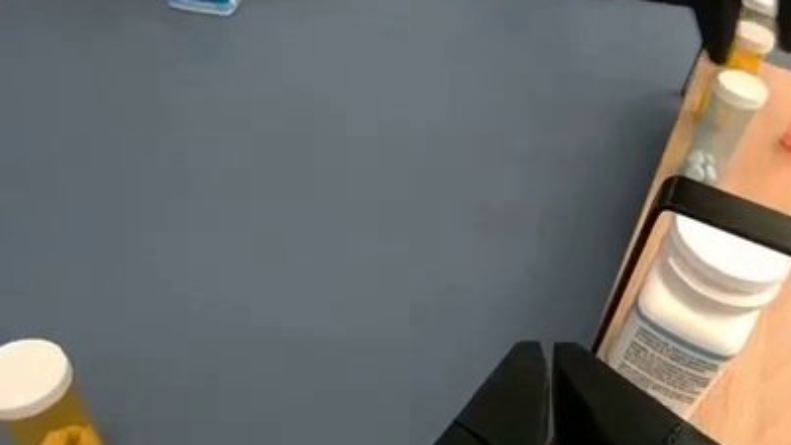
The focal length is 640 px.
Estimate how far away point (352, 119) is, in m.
0.421
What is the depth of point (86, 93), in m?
0.396
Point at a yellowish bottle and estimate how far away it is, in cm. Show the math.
Position in the image: (22, 392)
Opposite edges: (14, 441), (74, 381)
Span in pixels = √((74 - 14)² + (441 - 381)²) = 85 px
Physical span ≈ 2.8 cm
Distance from the camera = focal length × physical span / span in pixels = 640 × 2.8 / 85 = 21.1 cm
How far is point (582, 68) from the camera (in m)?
0.517
